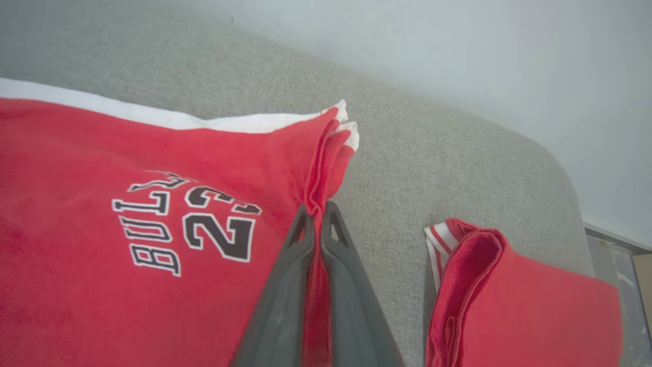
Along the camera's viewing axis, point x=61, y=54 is 0.174 metres out.
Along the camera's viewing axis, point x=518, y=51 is 0.313 metres out.
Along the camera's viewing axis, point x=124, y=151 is 0.154 metres out.
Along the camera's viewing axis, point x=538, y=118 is 0.391 metres out.
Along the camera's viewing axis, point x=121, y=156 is 0.148 metres out.
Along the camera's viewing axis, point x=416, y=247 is 0.189 metres out.
